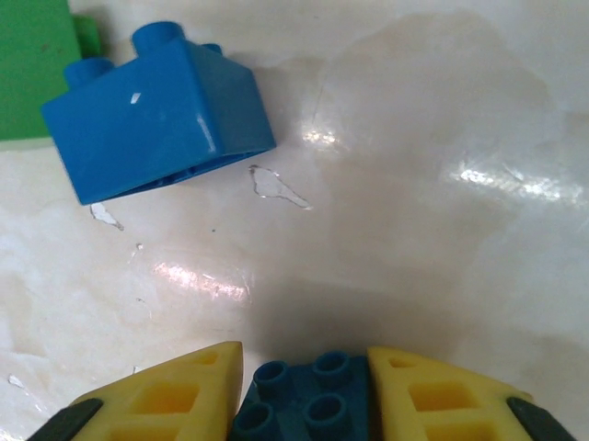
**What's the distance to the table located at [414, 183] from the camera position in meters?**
0.082 meters

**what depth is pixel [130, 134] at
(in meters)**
0.061 meters

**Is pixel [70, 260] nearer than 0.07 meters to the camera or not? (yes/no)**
No

